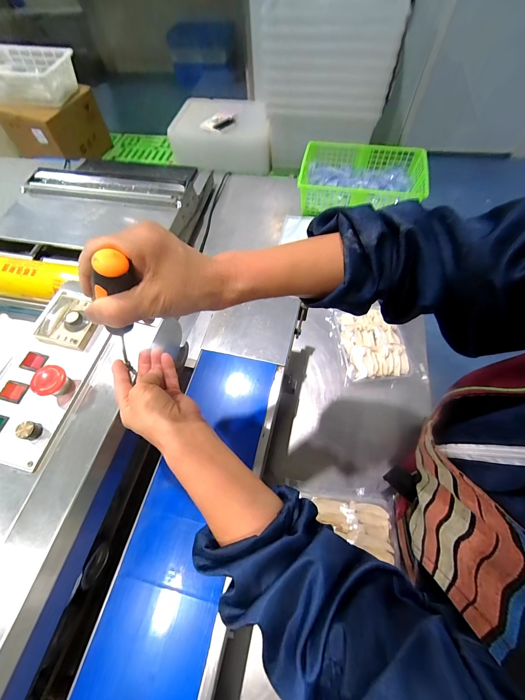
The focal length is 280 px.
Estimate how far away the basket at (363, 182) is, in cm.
83.9
